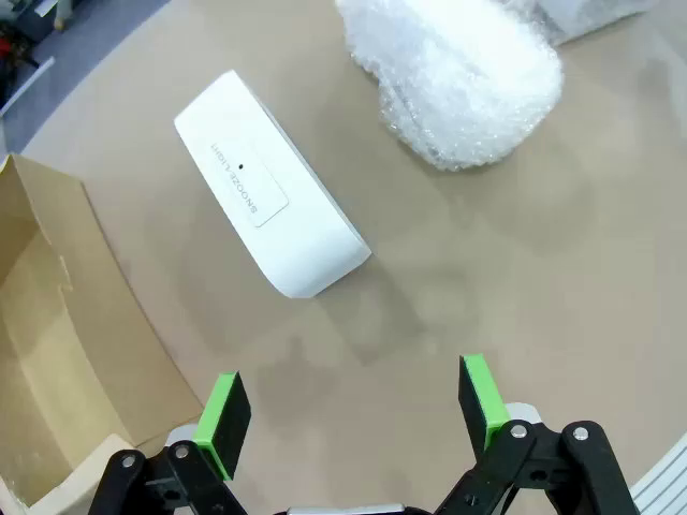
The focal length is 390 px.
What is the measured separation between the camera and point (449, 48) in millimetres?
172

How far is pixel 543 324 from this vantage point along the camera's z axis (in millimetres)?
229

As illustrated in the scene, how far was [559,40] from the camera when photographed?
23.6cm

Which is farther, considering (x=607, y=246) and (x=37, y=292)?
(x=37, y=292)

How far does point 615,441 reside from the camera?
0.211 meters

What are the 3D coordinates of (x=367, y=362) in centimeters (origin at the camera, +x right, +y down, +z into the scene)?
(1.3, 6.3, 24.4)

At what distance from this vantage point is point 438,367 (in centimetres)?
23.7

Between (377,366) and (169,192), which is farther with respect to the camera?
(169,192)

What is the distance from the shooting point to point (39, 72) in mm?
1592

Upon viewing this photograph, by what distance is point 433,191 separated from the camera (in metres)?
0.248

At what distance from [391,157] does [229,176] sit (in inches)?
4.46

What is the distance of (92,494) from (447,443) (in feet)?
0.772

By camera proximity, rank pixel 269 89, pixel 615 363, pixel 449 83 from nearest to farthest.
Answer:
pixel 449 83 < pixel 615 363 < pixel 269 89

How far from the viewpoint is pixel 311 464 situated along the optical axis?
24.2 cm

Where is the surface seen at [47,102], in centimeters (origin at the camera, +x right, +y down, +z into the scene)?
(-163.1, -87.6, 154.3)

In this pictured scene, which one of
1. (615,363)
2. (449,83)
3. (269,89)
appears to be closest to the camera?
(449,83)

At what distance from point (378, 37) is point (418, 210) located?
0.112m

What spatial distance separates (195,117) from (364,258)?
5.07 inches

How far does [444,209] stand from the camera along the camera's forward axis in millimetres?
246

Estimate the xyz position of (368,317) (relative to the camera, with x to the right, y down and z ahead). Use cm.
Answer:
(1.3, 3.4, 24.7)

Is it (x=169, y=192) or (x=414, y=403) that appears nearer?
(x=414, y=403)

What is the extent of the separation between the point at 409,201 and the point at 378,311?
0.074 meters

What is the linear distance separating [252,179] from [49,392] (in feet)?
0.987
